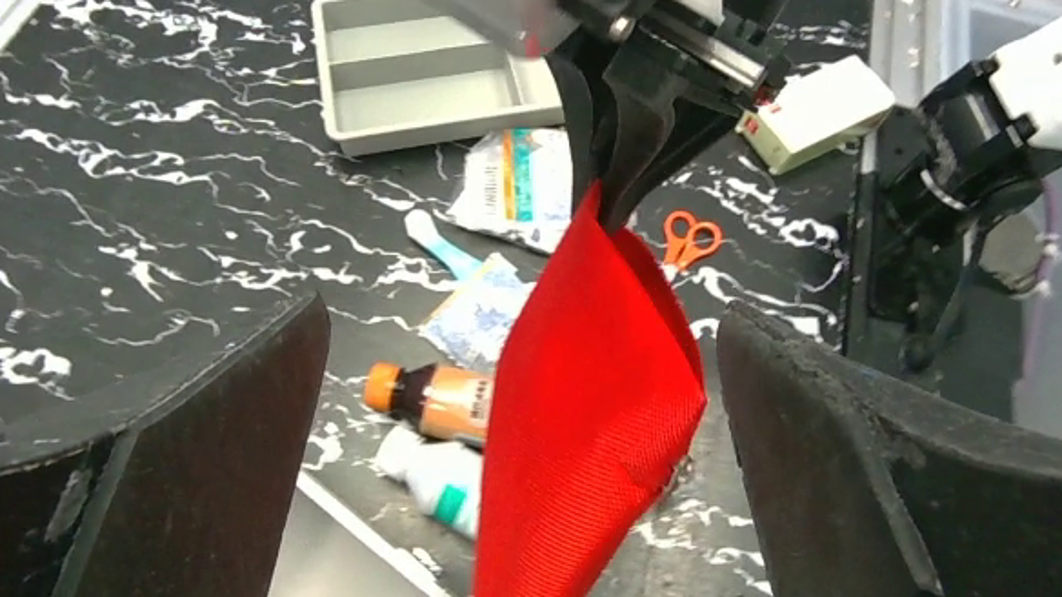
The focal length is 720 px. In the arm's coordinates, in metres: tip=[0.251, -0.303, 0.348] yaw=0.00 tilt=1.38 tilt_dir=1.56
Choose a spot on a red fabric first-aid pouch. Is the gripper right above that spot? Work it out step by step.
Red fabric first-aid pouch: at (599, 404)
Going straight down, the gripper lands at: (477, 510)
Gap right in the image ~ 0.030 m
Gap up in the image ~ 0.001 m
Image right, in the arm's axes = (cos(yaw), sin(yaw)) = (cos(0.00), sin(0.00)) = (1.000, 0.000)
Image up, in the arm's axes = (-sin(yaw), cos(yaw)) = (0.000, 1.000)
Move = gap right * image right + gap up * image up = 0.030 * (1.000, 0.000) + 0.001 * (0.000, 1.000) = (0.030, 0.001) m
New position = tip + move = (0.251, -0.303) + (0.030, 0.001) = (0.281, -0.302) m
Distance to move = sqrt(0.030**2 + 0.001**2) = 0.030 m
Lined up (within 0.02 m)? 0.030 >= 0.02, so no
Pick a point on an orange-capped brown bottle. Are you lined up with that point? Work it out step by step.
Orange-capped brown bottle: at (444, 399)
Going straight down, the gripper lands at: (477, 510)
Gap right in the image ~ -0.023 m
Gap up in the image ~ 0.062 m
Image right, in the arm's axes = (cos(yaw), sin(yaw)) = (cos(0.00), sin(0.00)) = (1.000, 0.000)
Image up, in the arm's axes = (-sin(yaw), cos(yaw)) = (0.000, 1.000)
Move = gap right * image right + gap up * image up = -0.023 * (1.000, 0.000) + 0.062 * (0.000, 1.000) = (-0.023, 0.062) m
New position = tip + move = (0.251, -0.303) + (-0.023, 0.062) = (0.228, -0.241) m
Distance to move = sqrt((-0.023)**2 + 0.062**2) = 0.066 m
Lined up (within 0.02 m)? 0.066 >= 0.02, so no
